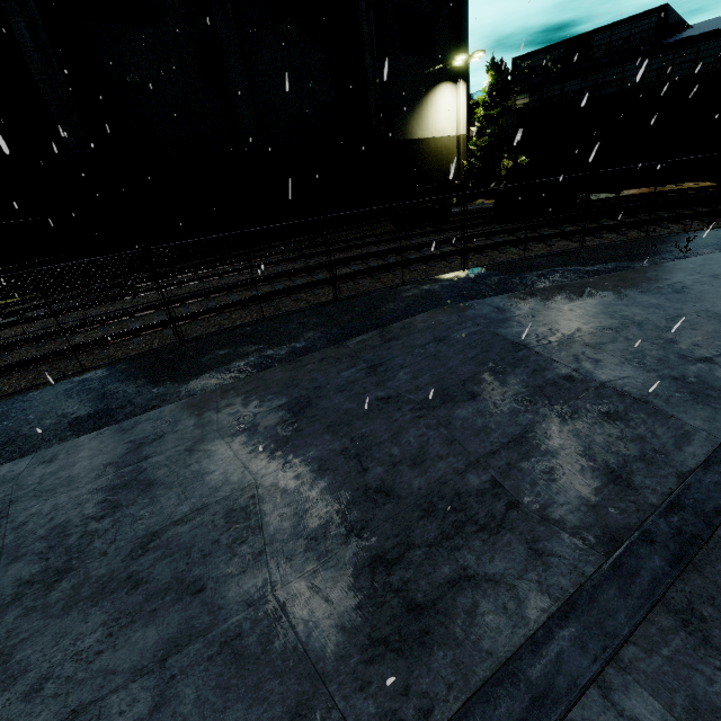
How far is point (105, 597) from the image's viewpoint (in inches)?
111

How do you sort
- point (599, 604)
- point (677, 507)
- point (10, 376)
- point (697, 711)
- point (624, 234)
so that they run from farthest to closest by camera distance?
point (624, 234)
point (10, 376)
point (677, 507)
point (599, 604)
point (697, 711)

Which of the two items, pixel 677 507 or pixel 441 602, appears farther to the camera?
pixel 677 507

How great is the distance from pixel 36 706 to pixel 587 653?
3371 mm

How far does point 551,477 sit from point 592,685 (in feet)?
5.12

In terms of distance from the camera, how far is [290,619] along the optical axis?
251 centimetres

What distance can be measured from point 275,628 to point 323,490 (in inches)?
47.7

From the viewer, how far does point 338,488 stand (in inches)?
138

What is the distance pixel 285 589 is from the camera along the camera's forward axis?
270 cm

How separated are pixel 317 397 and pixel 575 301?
5.39 m

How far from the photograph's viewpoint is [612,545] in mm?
2662

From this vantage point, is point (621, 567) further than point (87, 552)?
No

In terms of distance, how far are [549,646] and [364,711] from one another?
1144 mm

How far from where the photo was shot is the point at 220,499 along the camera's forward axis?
359 cm

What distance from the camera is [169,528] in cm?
335

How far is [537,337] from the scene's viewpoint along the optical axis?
229 inches

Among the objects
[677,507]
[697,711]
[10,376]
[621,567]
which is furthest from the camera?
[10,376]

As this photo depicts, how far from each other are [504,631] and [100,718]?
2495 millimetres

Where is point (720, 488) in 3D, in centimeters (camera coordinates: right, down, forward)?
(293, 104, 294)

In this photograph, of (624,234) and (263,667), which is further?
(624,234)

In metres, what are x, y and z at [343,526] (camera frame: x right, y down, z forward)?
(-0.15, 1.44, 3.12)

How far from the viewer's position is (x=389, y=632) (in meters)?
2.35

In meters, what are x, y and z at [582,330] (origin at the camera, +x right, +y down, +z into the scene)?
(3.59, -0.48, 5.82)
